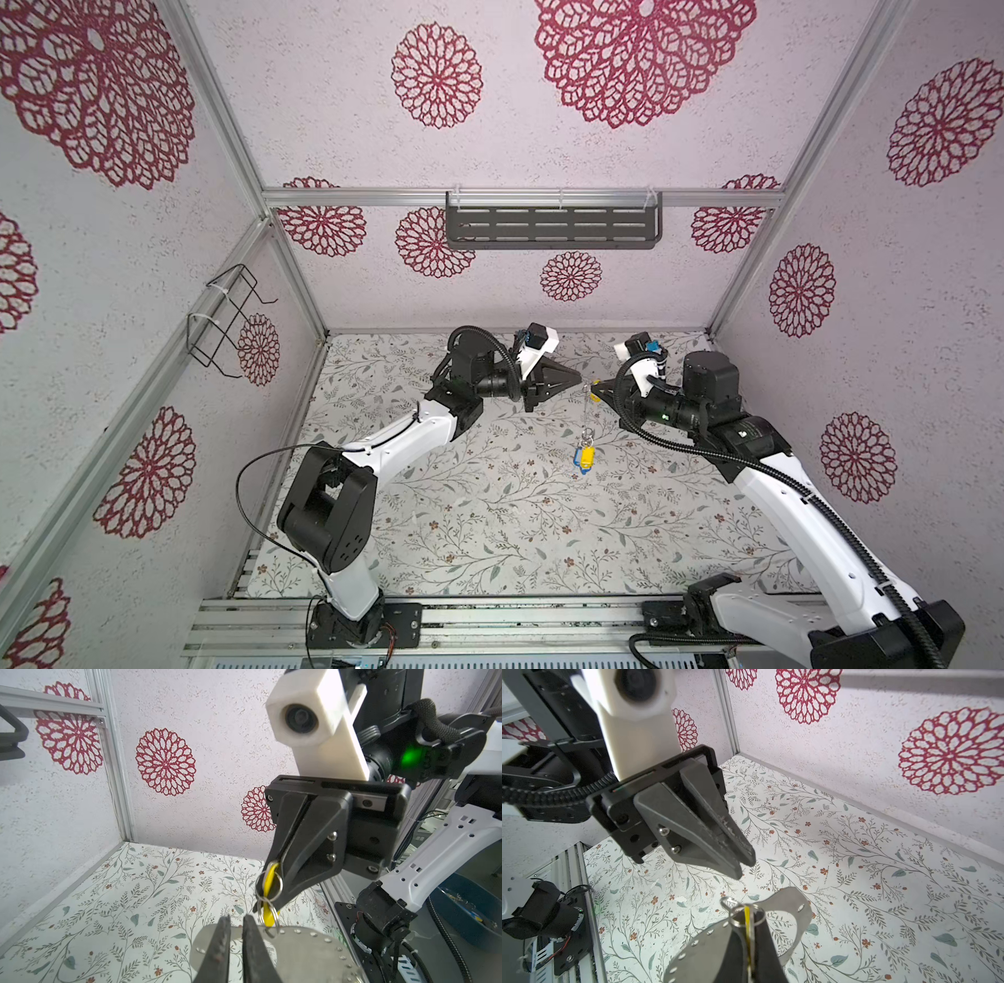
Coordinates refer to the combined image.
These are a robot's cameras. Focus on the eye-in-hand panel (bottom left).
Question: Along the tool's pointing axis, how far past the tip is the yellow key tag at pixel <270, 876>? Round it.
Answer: The yellow key tag at pixel <270, 876> is 1 in ahead.

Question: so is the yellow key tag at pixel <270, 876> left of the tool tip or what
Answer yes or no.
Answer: no

